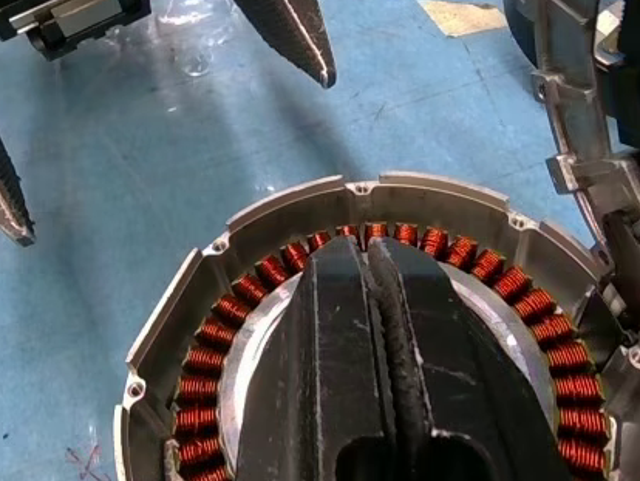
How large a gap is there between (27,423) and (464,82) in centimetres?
15.9

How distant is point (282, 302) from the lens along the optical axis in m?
0.126

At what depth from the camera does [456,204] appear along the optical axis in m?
0.133

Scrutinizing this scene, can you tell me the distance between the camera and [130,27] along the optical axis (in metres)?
0.237

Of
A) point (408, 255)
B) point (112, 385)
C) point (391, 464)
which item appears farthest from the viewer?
point (112, 385)

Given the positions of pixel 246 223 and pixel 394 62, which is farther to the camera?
pixel 394 62

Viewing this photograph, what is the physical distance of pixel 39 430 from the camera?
13.8 centimetres

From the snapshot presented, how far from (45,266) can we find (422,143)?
4.50 inches

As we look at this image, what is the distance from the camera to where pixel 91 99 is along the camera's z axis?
21.1 centimetres

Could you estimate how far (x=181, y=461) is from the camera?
110 mm

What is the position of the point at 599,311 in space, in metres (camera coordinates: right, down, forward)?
(0.052, 0.013, 0.116)

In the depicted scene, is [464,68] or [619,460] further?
[464,68]

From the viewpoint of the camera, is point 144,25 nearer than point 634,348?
No

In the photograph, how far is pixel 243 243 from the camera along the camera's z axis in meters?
0.133

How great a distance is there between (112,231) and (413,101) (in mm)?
101

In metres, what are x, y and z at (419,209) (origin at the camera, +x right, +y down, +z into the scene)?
(0.022, -0.007, 0.136)

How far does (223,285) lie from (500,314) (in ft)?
0.187

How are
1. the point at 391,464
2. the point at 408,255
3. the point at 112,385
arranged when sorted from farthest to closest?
1. the point at 112,385
2. the point at 408,255
3. the point at 391,464

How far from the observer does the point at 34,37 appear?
0.166 metres

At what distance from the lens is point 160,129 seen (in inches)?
7.80

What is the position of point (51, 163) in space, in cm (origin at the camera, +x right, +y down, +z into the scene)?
(-8.7, -2.5, 19.3)

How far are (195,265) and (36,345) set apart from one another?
2.22 inches

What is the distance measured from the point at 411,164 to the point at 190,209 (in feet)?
0.215
